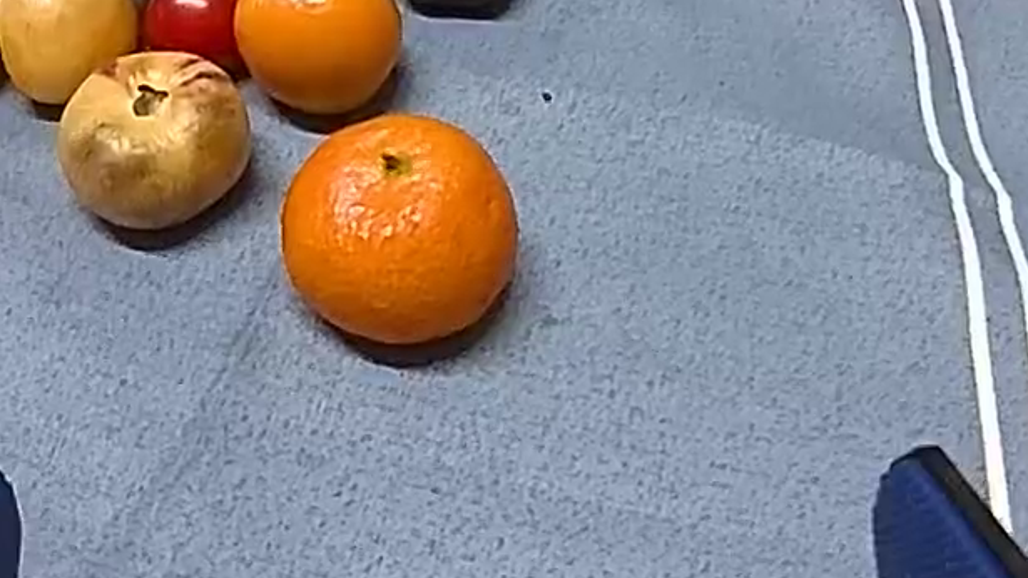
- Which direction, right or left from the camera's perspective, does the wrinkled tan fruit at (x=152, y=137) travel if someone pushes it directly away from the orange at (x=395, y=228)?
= left
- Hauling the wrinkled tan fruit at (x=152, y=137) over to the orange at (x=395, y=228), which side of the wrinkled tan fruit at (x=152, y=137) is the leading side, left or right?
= right
